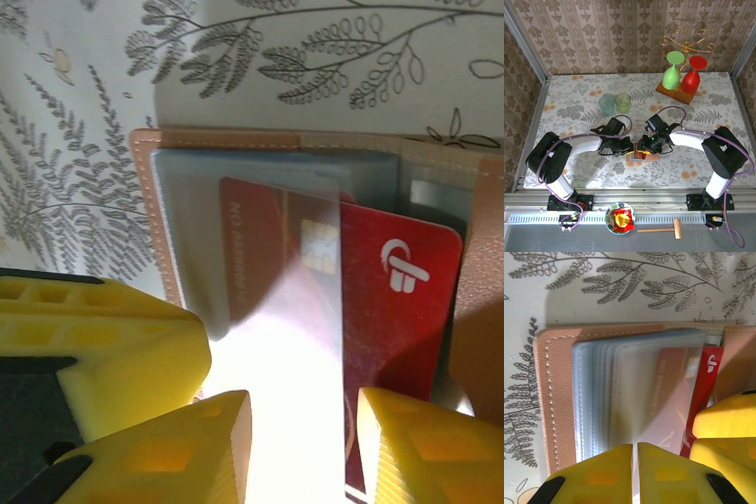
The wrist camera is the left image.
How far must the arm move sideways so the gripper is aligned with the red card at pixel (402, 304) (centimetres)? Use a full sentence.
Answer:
Taken left-right from the claw, the red card at pixel (402, 304) is located 1.8 cm to the right.
